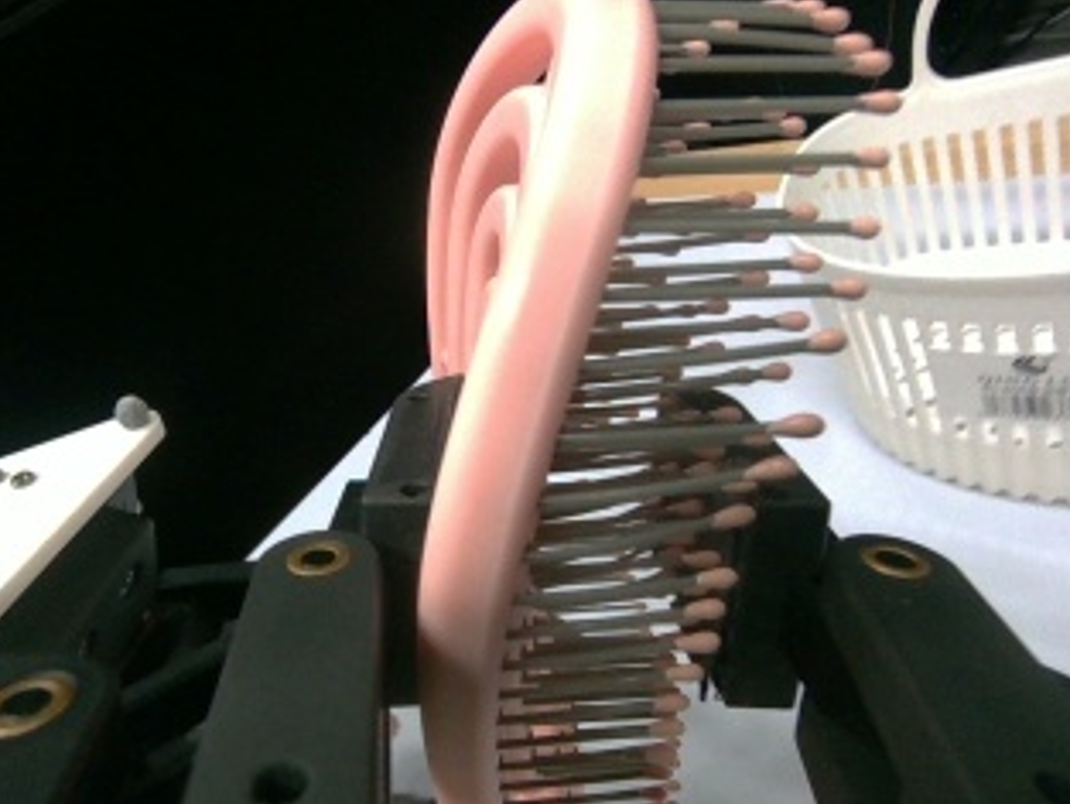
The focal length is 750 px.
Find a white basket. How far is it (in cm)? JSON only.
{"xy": [1030, 364], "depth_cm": 19.9}
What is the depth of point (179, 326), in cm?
99.9
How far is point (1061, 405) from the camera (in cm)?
20.4
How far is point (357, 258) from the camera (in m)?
1.16
